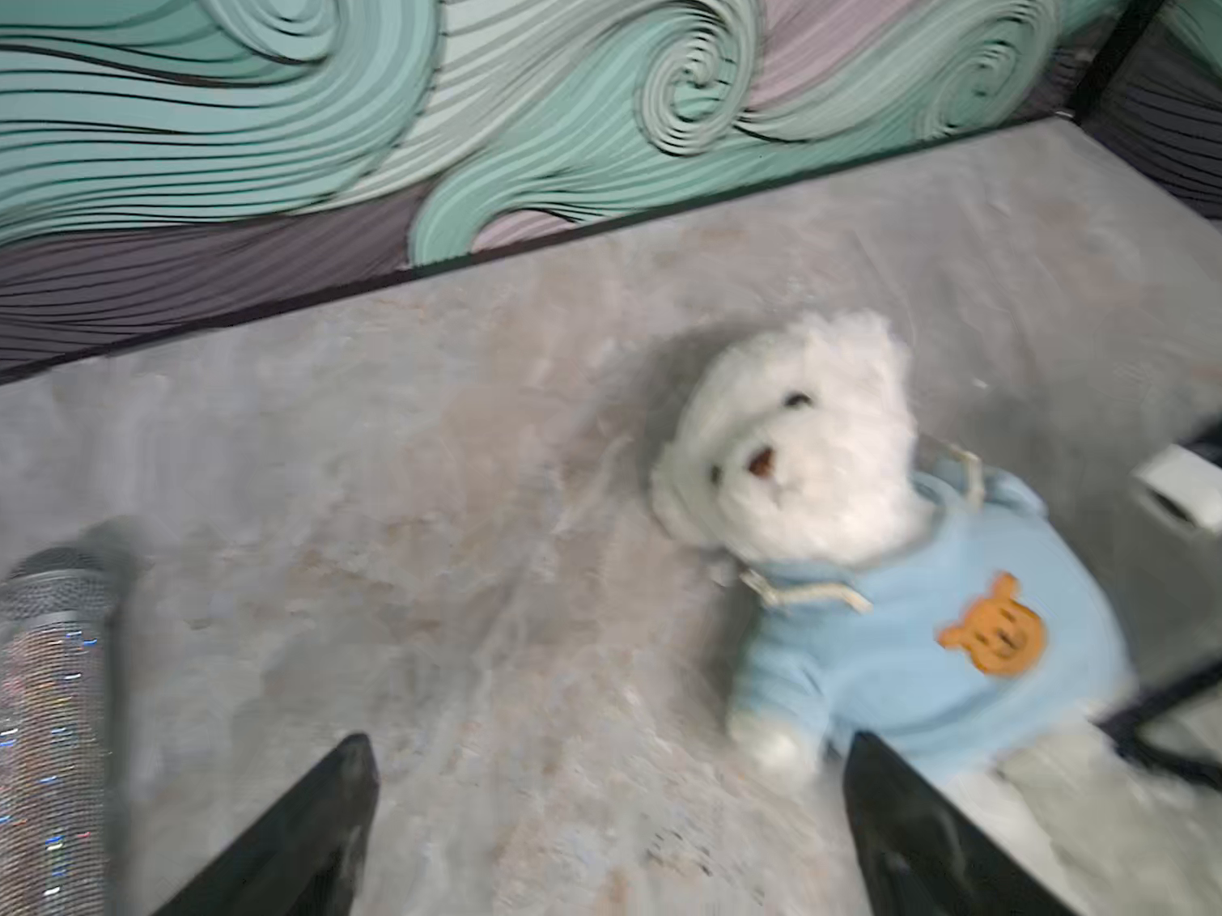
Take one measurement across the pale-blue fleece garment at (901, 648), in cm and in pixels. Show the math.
Actual size ≈ 16.1 cm
Edge pixels: (779, 718), (1071, 552)
Size in pixels = √((1071 − 779)² + (718 − 552)²) = 336 px
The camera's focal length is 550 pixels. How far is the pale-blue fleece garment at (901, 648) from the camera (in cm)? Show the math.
Depth = focal length × actual size / size in pixels = 550 × 16.1 / 336 = 26.4 cm
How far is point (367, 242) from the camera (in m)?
0.473
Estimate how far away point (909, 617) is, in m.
0.251
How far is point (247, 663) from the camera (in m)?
0.310
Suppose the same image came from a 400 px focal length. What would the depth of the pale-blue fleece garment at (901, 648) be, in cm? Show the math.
Depth = focal length × actual size / size in pixels = 400 × 16.1 / 336 = 19.2 cm
